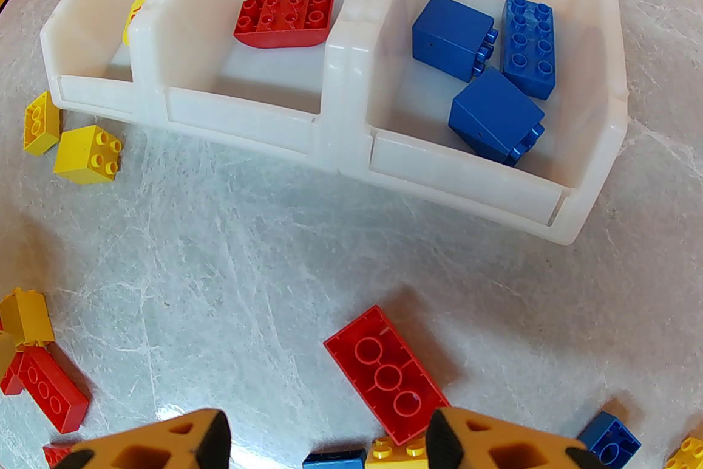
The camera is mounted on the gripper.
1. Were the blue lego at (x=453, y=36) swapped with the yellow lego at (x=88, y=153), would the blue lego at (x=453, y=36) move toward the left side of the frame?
Yes
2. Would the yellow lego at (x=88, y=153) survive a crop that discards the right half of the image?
Yes
